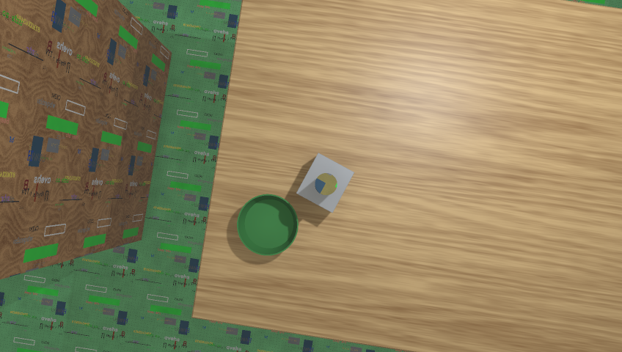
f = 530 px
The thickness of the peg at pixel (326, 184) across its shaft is 29 mm.
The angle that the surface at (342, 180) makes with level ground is 0°.
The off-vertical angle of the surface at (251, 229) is 90°.
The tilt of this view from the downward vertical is 2°.
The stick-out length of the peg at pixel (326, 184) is 52 mm.
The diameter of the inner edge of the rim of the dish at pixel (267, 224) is 85 mm.
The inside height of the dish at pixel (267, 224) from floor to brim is 26 mm.
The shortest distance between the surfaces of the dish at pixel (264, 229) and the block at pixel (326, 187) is 17 mm.
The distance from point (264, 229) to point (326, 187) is 147 mm.
